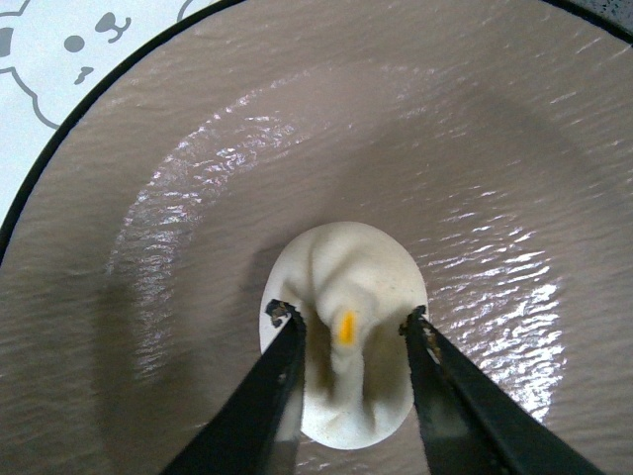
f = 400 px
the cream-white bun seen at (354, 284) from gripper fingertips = 1.3 cm
